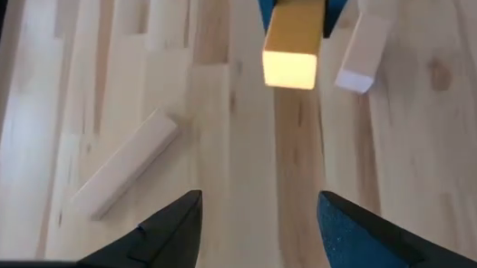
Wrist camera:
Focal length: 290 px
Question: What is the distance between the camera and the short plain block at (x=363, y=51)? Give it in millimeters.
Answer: Around 253 mm.

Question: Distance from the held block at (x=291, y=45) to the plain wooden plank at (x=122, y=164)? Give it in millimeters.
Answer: Around 194 mm.

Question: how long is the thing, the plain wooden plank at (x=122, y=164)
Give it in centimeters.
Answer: Around 13.8 cm.

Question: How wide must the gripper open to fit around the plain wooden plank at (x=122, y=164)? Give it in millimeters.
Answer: Around 32 mm.

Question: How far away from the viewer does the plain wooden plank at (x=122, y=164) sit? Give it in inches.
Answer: Around 10.9 in.

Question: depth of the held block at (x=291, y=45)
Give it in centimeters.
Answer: Around 15.5 cm.

